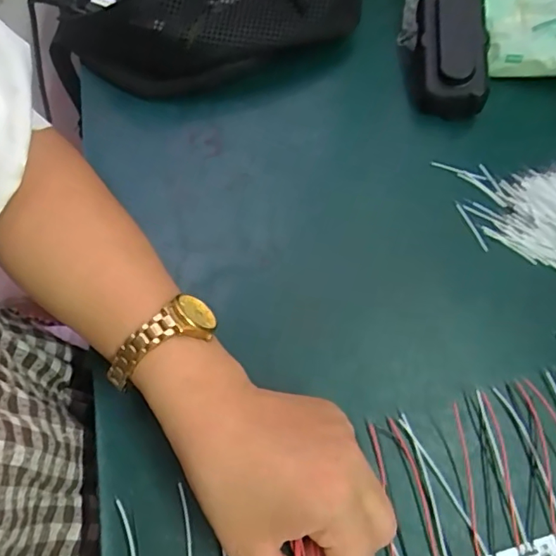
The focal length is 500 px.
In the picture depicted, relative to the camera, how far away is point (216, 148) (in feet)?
1.235

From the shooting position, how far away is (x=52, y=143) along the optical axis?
30.2 cm

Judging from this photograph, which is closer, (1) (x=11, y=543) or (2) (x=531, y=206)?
(1) (x=11, y=543)

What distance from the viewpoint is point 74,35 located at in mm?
394

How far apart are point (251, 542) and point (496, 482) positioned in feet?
0.481

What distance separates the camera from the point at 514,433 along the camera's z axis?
0.293 metres

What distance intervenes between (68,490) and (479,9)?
0.425 metres

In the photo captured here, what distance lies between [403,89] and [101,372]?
31.5 cm

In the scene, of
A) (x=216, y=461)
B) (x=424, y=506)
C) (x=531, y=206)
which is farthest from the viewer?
(x=531, y=206)

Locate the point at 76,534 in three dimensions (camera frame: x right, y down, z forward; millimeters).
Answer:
(-121, 154, 294)

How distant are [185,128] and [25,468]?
264 millimetres

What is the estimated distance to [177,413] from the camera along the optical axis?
0.764 ft

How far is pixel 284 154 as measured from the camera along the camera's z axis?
0.372 meters

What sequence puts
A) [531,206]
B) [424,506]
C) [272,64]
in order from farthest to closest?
[272,64] > [531,206] > [424,506]

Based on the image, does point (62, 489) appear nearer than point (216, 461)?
No

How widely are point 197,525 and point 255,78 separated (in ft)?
1.031

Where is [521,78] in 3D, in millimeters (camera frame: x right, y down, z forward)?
(187, -154, 397)

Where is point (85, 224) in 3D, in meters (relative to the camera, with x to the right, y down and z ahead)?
(-0.108, -0.030, 0.275)

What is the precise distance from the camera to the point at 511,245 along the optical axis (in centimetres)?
34.6

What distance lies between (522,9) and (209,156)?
27.7cm

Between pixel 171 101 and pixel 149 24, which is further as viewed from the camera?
pixel 171 101

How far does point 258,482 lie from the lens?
21.5 cm

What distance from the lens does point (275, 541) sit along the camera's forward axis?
0.220 meters
